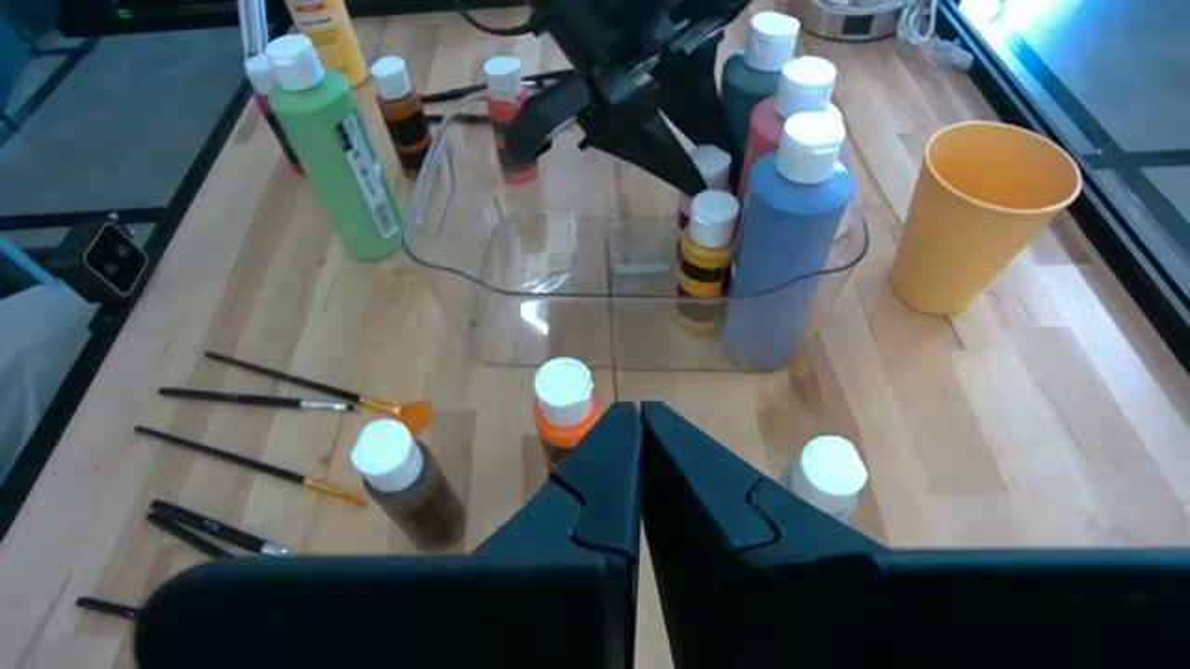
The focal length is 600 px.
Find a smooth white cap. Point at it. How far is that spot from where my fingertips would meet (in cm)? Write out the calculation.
Where the fingertips would meet: at (651, 431), depth ≈ 10.9 cm
Smooth white cap: at (385, 454), depth ≈ 26.2 cm
Ahead = object depth - fingertip depth = 26.2 - 10.9 = 15.3 cm
Right of the fingertips ≈ -10.1 cm
Down from the fingertips ≈ 3.6 cm
Total distance = √(ahead² + right² + down²) = √(15.3² + (-10.1)² + 3.6²) = 18.7 cm
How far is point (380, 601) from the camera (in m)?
0.03
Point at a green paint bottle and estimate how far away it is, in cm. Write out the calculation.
Position in the image: (311, 101)
Edge pixels: (280, 37), (389, 253)
Size in pixels = √((389 - 280)² + (253 - 37)²) = 242 px
True size ≈ 16.1 cm
Depth = focal length × true size / size in pixels = 600 × 16.1 / 242 = 39.9 cm
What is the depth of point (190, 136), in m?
2.06
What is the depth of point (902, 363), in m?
0.39
